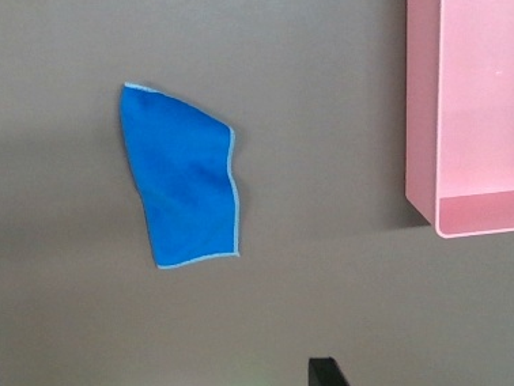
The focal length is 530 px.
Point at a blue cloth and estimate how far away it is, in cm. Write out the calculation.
Pixel: (180, 147)
Opposite edges: (171, 97), (203, 258)
Apparent size = sqrt((203 - 171)^2 + (258 - 97)^2) = 164 px
Real size: about 21.1 cm
Depth = focal length * real size / apparent size = 530 * 21.1 / 164 = 68.2 cm
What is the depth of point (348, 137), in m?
0.643
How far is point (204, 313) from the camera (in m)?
0.703
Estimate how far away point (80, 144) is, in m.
0.641
